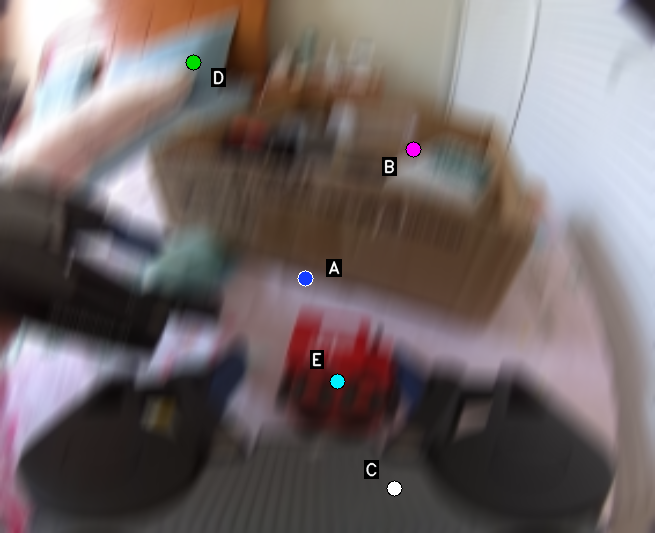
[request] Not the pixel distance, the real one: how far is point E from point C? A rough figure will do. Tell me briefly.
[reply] Roughly 3 inches in a straight line.
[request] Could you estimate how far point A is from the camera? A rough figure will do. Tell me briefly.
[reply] 8 inches from the camera.
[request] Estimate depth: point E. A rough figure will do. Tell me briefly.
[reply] I'd say 5 inches.
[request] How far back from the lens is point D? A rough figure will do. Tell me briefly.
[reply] I'd say 35 inches.
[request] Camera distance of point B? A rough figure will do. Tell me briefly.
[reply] I'd say 13 inches.
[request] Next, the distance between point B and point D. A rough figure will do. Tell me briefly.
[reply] About 42 inches.
